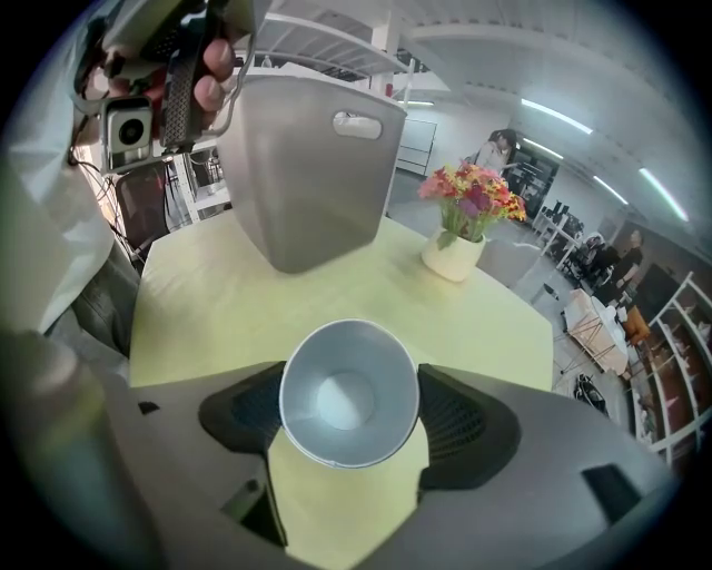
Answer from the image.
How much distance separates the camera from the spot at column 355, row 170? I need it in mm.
205 millimeters.
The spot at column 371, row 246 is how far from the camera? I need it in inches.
14 inches.
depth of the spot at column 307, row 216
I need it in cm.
20 centimeters.
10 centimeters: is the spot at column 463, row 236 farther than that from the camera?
Yes.
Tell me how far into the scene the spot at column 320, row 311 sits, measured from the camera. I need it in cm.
22 centimeters.
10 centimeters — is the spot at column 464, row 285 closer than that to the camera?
No.
